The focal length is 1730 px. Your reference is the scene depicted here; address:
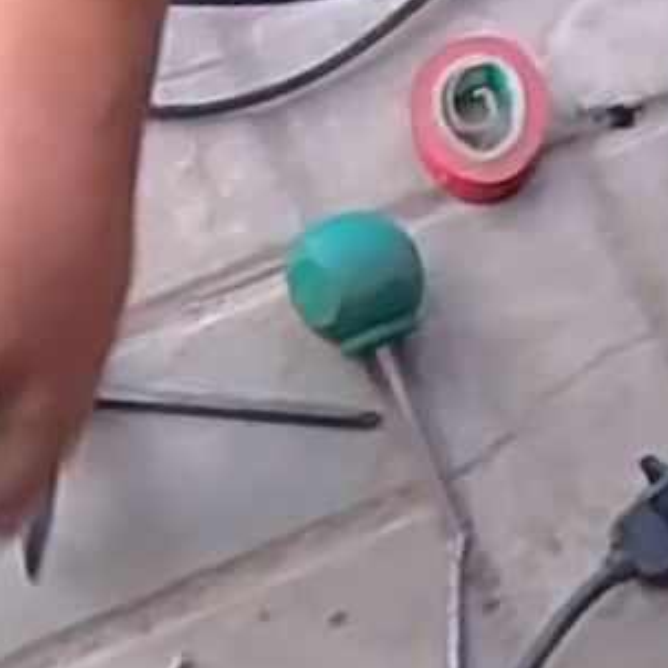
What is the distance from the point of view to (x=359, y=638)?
1.929 ft

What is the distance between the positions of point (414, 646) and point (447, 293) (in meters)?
0.128

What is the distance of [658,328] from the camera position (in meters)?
0.621

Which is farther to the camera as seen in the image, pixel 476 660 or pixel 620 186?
pixel 620 186

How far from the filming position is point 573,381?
0.616 metres

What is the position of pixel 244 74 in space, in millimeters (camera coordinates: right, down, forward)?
(-32, -95, 648)

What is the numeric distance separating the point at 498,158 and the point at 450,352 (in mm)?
73

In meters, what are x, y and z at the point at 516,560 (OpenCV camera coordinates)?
(0.063, 0.079, 0.596)

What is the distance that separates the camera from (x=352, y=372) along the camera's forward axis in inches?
24.24

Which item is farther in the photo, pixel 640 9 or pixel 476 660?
pixel 640 9

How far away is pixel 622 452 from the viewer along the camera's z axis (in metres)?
0.608

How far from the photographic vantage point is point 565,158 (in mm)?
645

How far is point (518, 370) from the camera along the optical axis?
0.617m

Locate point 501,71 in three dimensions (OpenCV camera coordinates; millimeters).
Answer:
(61, -96, 638)

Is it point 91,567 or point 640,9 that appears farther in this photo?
point 640,9

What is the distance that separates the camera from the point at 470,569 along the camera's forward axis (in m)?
0.596

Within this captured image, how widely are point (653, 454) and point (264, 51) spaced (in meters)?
0.205

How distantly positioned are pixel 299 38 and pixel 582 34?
108mm

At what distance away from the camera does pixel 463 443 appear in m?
0.610

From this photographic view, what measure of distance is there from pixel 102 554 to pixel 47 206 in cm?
24.3

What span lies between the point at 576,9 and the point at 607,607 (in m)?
0.230
